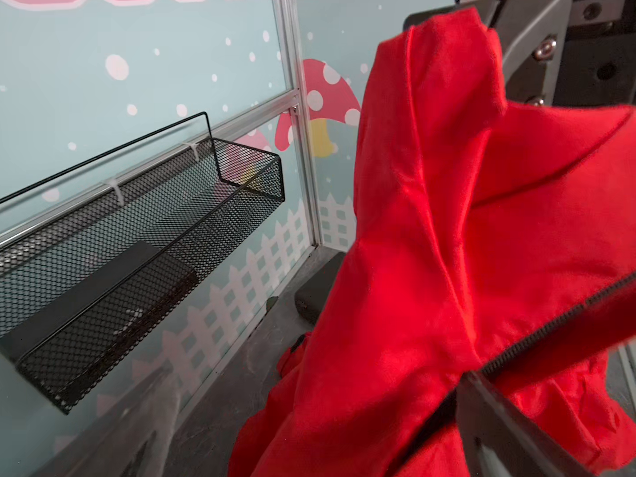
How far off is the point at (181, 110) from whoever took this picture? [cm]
50.1 centimetres
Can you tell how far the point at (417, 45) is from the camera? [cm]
9.1 centimetres
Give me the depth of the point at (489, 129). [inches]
3.3 inches
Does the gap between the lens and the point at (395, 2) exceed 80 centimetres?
nope
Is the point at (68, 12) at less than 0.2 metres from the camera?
nope
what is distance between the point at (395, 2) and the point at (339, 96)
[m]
0.209 metres
